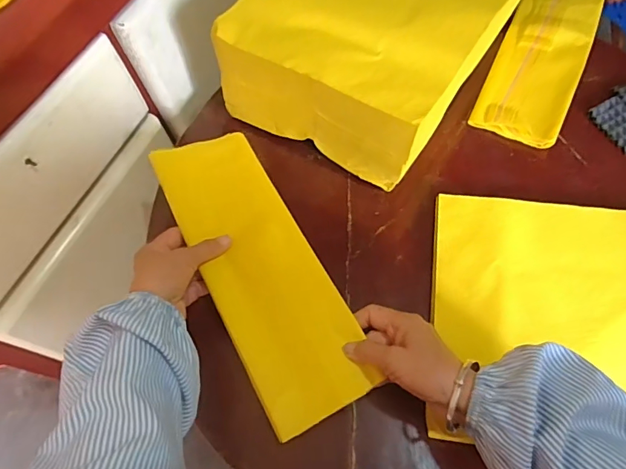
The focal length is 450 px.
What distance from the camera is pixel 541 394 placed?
325 millimetres

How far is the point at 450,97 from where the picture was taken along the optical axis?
58.3 cm

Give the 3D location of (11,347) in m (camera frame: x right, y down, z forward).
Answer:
(-0.353, 0.134, 0.568)

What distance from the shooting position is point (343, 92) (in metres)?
0.473

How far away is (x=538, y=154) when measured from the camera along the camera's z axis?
58.0 cm

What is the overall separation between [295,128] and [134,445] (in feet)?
1.307

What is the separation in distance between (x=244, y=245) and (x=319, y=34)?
0.825 ft

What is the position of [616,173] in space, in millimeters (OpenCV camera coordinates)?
(393, -79, 558)

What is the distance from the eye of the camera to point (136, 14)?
56.4cm

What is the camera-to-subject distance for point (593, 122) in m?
0.584

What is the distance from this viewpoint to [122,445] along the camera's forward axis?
12.87 inches

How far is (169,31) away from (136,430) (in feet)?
1.621

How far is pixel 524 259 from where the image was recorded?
0.495 meters

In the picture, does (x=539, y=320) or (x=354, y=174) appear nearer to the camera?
(x=539, y=320)

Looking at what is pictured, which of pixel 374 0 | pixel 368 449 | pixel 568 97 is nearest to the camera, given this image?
pixel 368 449

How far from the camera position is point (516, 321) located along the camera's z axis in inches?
18.40

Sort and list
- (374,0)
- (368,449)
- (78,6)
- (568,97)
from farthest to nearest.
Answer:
(568,97) → (374,0) → (78,6) → (368,449)

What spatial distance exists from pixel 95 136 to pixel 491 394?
0.517 metres

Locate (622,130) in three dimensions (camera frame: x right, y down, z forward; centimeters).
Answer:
(41.0, -13.8, 56.9)

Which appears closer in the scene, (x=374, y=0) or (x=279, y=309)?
(x=279, y=309)

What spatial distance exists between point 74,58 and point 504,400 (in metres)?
0.543

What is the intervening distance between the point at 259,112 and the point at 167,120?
0.550 feet

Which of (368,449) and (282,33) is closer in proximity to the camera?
(368,449)
